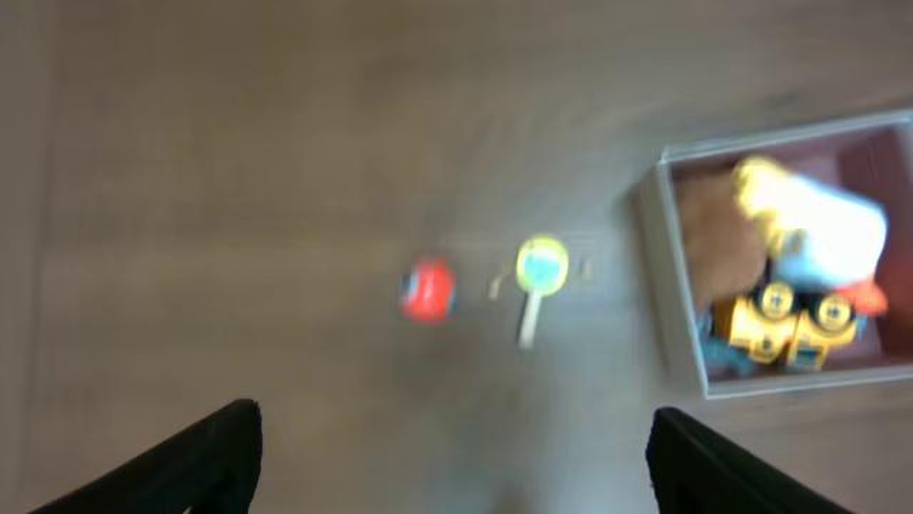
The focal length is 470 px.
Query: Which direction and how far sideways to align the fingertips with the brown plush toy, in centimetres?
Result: right 20.9 centimetres
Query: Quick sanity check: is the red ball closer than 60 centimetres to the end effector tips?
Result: yes
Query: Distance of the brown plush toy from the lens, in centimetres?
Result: 36.7 centimetres
